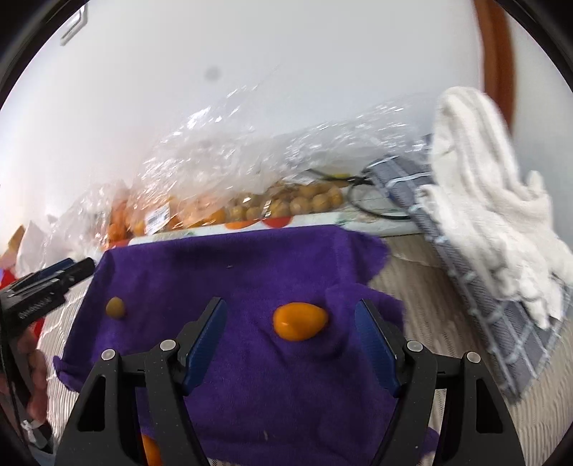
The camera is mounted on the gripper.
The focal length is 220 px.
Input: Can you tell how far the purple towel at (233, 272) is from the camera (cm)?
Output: ~23.4 centimeters
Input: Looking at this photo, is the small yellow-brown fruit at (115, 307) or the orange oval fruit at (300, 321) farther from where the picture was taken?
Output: the small yellow-brown fruit
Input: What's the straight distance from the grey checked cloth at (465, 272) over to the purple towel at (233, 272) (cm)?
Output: ~23.0 centimeters
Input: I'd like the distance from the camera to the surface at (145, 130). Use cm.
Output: ~28.7 centimeters
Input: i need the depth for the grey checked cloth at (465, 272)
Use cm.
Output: ~14.4 centimeters
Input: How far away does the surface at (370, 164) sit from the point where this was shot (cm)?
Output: ~25.3 centimeters
